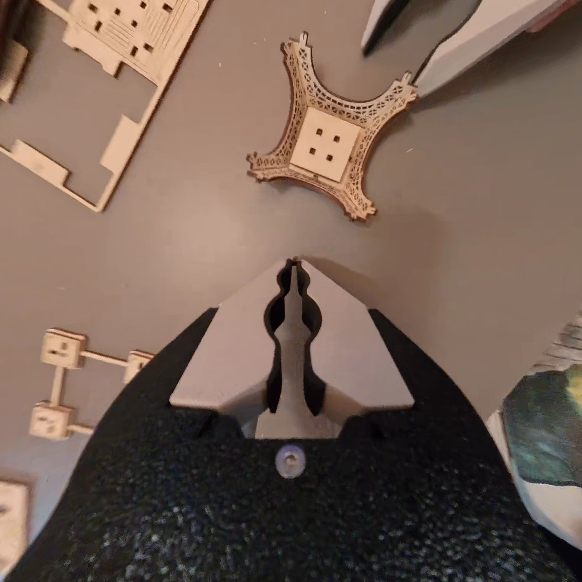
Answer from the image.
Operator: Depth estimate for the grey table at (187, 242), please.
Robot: 6.7 in
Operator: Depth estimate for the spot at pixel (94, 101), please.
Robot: 6.1 in
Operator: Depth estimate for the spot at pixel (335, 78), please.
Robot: 5.9 in
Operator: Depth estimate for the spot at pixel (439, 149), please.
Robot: 6.2 in
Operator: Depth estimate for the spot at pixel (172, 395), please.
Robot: 2.6 in
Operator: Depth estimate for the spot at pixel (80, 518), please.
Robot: 1.8 in
